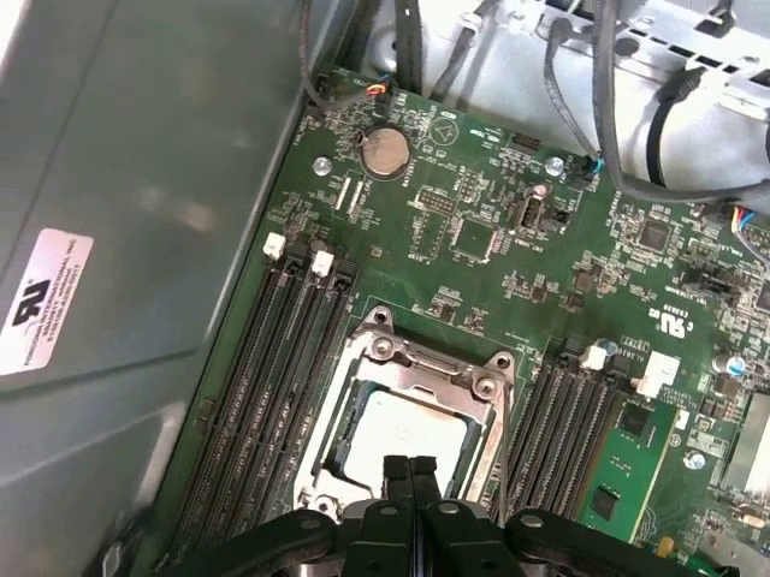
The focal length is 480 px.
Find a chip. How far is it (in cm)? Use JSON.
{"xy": [653, 237], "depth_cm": 20.7}
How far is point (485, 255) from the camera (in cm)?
20.6
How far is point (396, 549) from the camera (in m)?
0.092
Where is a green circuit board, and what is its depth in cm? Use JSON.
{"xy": [474, 283], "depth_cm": 20.6}
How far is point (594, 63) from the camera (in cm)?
15.1
